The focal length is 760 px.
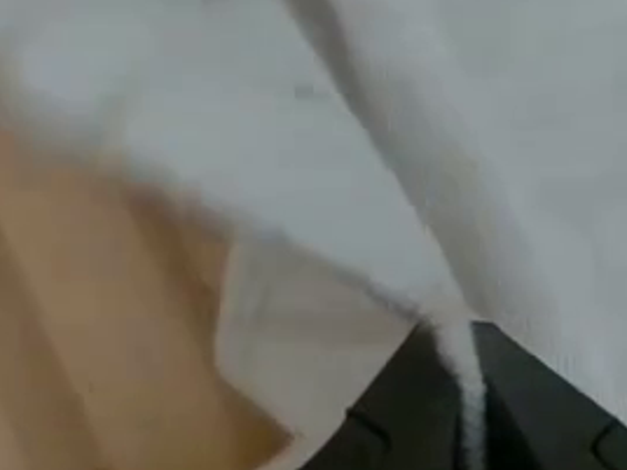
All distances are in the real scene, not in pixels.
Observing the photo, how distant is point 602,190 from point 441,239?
51mm

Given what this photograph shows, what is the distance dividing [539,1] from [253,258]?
11.9cm

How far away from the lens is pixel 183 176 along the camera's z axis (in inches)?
9.12

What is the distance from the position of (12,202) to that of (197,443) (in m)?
0.10

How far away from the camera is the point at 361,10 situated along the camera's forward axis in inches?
9.19

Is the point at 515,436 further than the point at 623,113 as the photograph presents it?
No

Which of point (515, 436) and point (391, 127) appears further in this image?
point (391, 127)

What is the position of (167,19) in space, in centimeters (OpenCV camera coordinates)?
(-4.6, -6.9, 24.5)

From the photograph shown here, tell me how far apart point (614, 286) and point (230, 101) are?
0.13 meters

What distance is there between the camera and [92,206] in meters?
0.25

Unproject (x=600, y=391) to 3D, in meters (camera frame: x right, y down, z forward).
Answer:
(0.084, 0.046, 0.215)

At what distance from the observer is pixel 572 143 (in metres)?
0.22

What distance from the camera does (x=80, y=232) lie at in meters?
0.24

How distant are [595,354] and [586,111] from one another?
73 millimetres

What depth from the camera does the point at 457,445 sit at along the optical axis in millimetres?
72

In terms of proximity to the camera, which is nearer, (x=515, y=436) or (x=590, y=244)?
(x=515, y=436)

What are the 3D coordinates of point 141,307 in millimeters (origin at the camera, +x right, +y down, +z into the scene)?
(-52, 22, 239)

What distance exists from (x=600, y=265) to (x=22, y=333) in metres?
0.18

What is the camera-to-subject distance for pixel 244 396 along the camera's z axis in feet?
0.76

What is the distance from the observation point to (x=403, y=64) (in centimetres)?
23.0

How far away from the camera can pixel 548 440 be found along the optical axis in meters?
0.07
